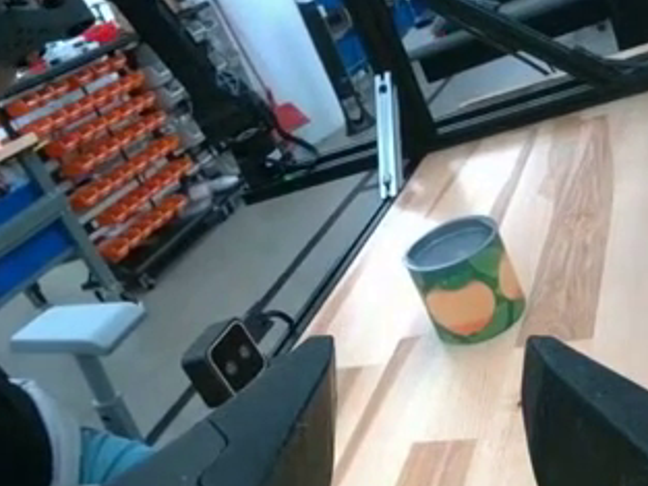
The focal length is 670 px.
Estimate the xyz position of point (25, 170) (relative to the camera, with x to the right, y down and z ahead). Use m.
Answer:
(-1.494, -0.363, 3.492)

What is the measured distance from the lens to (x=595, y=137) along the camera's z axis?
629 mm

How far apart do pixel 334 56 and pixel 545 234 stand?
407.2 cm

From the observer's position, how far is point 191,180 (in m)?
4.188

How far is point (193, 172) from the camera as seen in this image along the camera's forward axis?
4.192 m

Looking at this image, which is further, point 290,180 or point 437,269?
point 290,180

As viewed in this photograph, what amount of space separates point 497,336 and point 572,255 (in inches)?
3.67

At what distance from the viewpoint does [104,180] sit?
385.8cm

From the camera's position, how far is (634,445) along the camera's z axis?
0.070 metres

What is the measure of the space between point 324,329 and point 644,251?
24.1 centimetres

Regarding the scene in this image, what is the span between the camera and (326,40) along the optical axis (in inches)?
171.45

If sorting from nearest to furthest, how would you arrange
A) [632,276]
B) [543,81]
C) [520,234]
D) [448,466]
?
1. [448,466]
2. [632,276]
3. [520,234]
4. [543,81]

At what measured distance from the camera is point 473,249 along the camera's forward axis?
431mm

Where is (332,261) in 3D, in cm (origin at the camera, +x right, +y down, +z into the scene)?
(0.9, 1.8, 65.7)

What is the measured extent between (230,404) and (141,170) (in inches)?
159.19

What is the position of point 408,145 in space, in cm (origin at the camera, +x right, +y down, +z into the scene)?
(10.4, -11.7, 81.1)

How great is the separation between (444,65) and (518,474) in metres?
0.859

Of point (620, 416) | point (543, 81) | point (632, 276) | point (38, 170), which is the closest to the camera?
point (620, 416)

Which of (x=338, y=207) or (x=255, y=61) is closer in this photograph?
(x=338, y=207)

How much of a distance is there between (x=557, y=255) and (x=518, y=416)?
16.5 cm

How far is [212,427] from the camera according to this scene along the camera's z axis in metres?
0.075

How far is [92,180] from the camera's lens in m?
3.814
